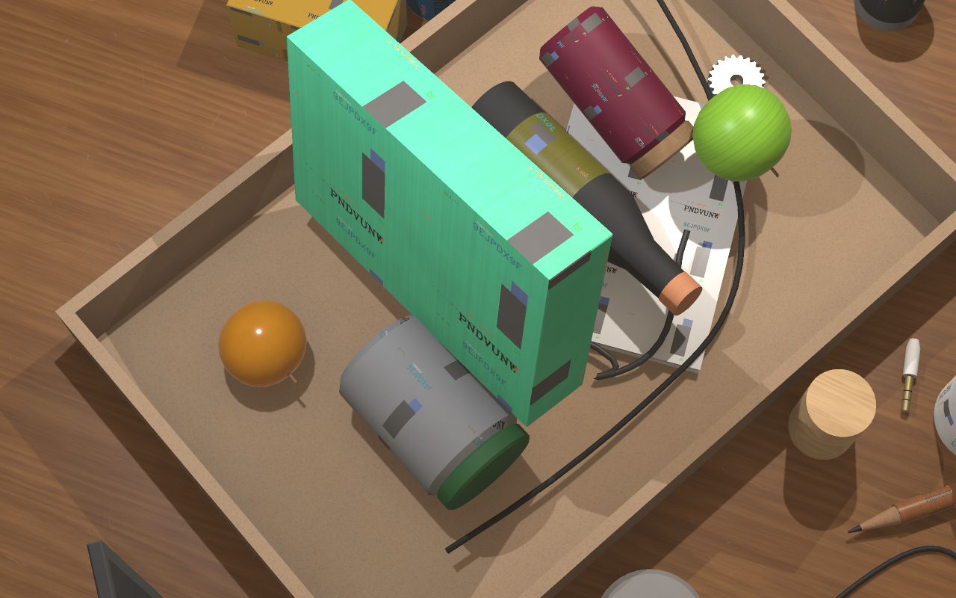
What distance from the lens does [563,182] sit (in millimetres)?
1337

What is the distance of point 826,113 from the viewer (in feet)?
4.705

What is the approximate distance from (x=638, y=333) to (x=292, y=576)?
0.335 m

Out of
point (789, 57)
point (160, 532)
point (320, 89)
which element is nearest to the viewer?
point (320, 89)

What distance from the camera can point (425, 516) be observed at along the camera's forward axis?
1.324 meters

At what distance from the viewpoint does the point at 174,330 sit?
1.370 metres

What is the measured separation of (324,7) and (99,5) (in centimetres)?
21.4

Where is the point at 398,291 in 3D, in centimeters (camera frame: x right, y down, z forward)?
(-6.0, -0.6, 129.5)

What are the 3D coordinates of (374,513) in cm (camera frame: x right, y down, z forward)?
(-7.9, 16.5, 132.4)

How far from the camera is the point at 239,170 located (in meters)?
1.336

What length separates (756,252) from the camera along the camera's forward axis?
54.91 inches

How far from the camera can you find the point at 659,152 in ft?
4.429

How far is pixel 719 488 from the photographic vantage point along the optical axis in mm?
1336

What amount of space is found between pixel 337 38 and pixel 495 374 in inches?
10.38

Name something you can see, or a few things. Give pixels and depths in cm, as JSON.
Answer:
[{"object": "plug", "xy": [910, 371], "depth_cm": 135.5}]

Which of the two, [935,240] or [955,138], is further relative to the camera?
[955,138]

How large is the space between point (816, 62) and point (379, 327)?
412mm

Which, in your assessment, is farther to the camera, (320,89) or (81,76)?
(81,76)
